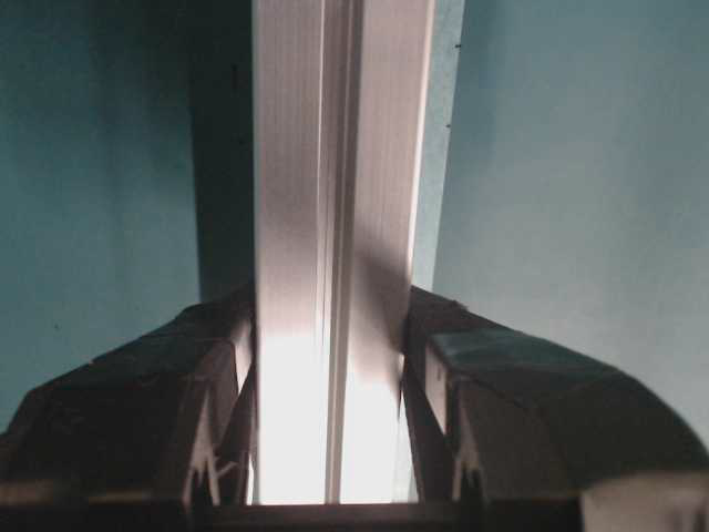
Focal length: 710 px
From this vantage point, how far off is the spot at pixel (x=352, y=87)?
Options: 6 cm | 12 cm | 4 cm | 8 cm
12 cm

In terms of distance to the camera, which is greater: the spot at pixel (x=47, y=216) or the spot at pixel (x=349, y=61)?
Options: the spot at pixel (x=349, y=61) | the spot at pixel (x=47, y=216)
the spot at pixel (x=47, y=216)

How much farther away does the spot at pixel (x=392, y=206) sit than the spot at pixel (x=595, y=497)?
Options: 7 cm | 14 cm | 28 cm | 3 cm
7 cm

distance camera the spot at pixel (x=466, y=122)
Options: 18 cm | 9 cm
18 cm

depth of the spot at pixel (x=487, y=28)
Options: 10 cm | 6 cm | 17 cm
17 cm

